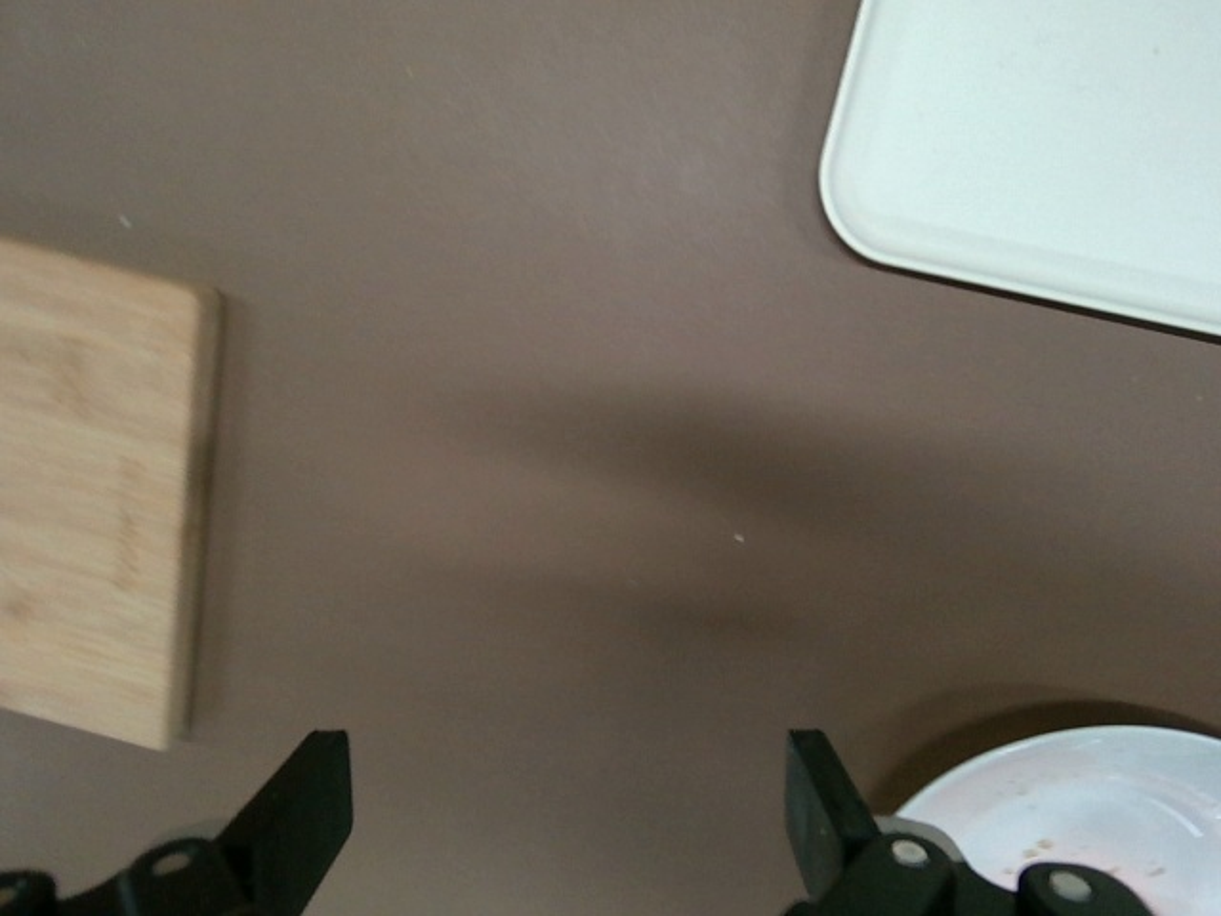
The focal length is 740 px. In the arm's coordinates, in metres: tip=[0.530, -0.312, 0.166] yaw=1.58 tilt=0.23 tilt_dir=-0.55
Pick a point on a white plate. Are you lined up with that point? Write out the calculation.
White plate: at (1120, 800)
Going straight down, the gripper lands at: (641, 494)
Offset right in the image ≈ 0.219 m
Offset up in the image ≈ -0.140 m
Image right, in the arm's axes = (cos(yaw), sin(yaw)) = (cos(1.58), sin(1.58)) = (-0.009, 1.000)
Image up, in the arm's axes = (-sin(yaw), cos(yaw)) = (-1.000, -0.009)
Move = offset right × image right + offset up × image up = 0.219 × (-0.009, 1.000) + (-0.140) × (-1.000, -0.009) = (0.138, 0.220) m
Target = tip + move = (0.530, -0.312) + (0.138, 0.220) = (0.668, -0.092) m
Distance to move = √(0.138² + 0.220²) = 0.260 m
Lined up (within 0.02 m)? 0.260 ≥ 0.02, so no
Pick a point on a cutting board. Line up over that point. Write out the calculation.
Cutting board: at (107, 348)
Going straight down, the gripper lands at: (641, 494)
Offset right in the image ≈ -0.239 m
Offset up in the image ≈ 0.071 m
Image right, in the arm's axes = (cos(yaw), sin(yaw)) = (cos(1.58), sin(1.58)) = (-0.009, 1.000)
Image up, in the arm's axes = (-sin(yaw), cos(yaw)) = (-1.000, -0.009)
Move = offset right × image right + offset up × image up = -0.239 × (-0.009, 1.000) + 0.071 × (-1.000, -0.009) = (-0.069, -0.240) m
Target = tip + move = (0.530, -0.312) + (-0.069, -0.240) = (0.461, -0.552) m
Distance to move = √((-0.069)² + (-0.240)²) = 0.250 m
Lined up already (within 0.02 m)? 0.250 ≥ 0.02, so no
